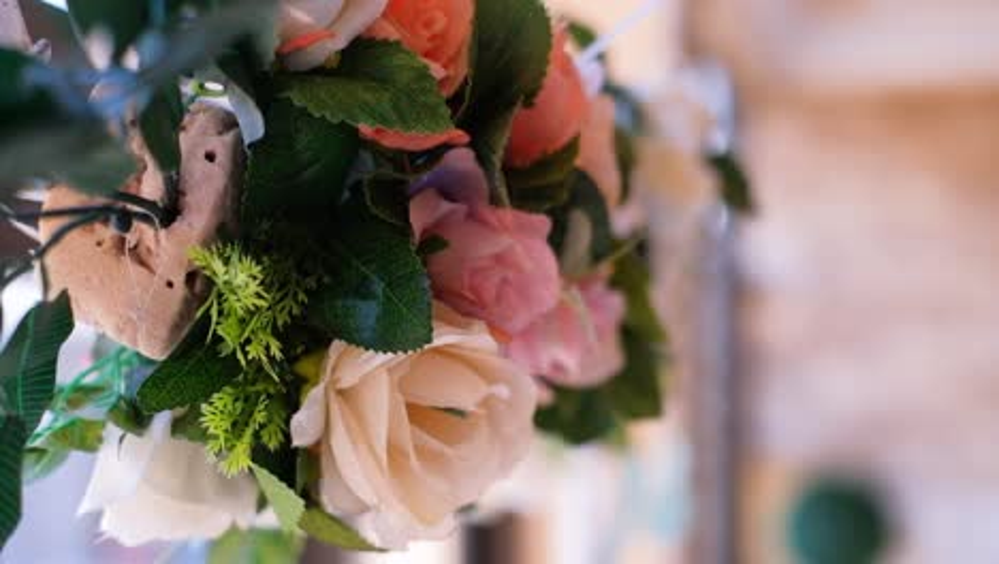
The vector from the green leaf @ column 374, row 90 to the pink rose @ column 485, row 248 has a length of 83 mm.
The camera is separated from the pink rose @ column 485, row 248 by 566 mm.
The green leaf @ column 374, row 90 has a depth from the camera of 505 mm.
